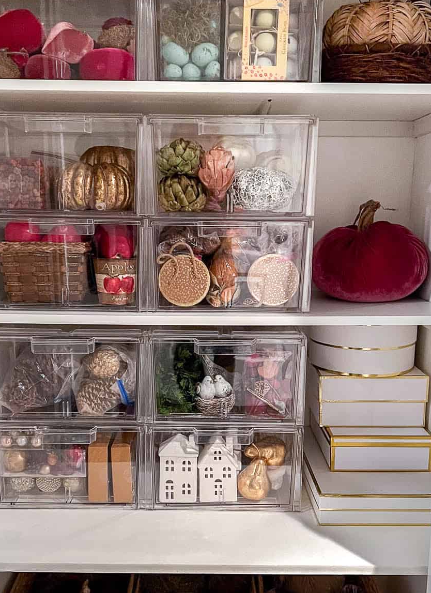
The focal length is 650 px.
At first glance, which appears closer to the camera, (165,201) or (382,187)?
(165,201)

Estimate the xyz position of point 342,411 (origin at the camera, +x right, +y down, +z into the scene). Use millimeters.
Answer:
(277, 252, 1401)

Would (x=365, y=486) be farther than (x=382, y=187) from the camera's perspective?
No

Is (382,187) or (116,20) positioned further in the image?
(382,187)

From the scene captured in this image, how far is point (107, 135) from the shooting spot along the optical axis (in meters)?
1.25

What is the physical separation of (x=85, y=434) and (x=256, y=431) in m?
0.35

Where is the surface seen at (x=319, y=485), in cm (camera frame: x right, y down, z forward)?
(21, 39, 132)

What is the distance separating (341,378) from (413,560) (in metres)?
0.39

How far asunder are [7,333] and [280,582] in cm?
87

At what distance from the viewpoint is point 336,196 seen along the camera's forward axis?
61.2 inches

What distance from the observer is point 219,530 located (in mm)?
1268

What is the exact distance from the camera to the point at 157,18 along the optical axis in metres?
1.18

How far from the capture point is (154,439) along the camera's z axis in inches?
52.3

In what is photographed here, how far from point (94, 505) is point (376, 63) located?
1.03 m

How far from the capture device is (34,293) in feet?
4.14

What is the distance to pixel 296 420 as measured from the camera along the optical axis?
51.9 inches

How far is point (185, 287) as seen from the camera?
125 cm

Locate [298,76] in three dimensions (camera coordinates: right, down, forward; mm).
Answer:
(151, -397, 1193)

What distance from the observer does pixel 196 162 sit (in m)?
1.22

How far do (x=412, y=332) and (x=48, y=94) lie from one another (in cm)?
89

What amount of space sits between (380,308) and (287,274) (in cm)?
21
